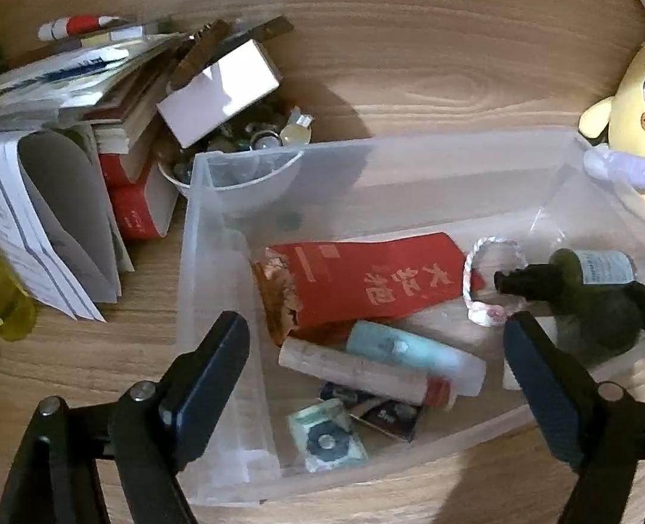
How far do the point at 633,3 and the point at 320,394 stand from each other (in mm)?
418

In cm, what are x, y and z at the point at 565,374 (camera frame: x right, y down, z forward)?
(5.8, 3.0, 7.2)

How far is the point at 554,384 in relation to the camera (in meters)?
0.072

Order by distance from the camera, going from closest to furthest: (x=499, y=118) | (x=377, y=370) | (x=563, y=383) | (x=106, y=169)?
(x=563, y=383), (x=377, y=370), (x=106, y=169), (x=499, y=118)

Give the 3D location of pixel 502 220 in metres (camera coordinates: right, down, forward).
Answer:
(0.138, -0.030, 0.256)

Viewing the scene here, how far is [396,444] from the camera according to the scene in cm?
16.1

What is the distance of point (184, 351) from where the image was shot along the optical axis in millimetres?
115

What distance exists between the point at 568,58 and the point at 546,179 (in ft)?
0.443

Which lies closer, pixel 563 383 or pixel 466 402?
pixel 563 383

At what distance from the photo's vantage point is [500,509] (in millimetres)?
134

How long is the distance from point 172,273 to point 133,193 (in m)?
0.059

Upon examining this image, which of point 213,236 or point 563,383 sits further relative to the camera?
point 213,236

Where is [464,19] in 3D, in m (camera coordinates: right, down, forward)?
(0.106, -0.188, 0.224)

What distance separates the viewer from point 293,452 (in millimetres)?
163

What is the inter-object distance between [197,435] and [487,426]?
0.082 metres

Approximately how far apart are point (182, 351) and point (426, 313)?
0.140 metres

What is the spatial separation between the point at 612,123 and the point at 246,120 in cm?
32.5

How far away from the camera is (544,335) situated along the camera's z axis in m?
0.089

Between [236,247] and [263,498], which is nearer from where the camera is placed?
[263,498]

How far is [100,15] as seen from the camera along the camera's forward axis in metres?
0.190

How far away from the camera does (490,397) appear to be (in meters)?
0.173

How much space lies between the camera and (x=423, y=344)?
0.177m

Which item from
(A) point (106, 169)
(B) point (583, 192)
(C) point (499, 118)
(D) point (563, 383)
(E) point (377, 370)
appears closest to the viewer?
(D) point (563, 383)
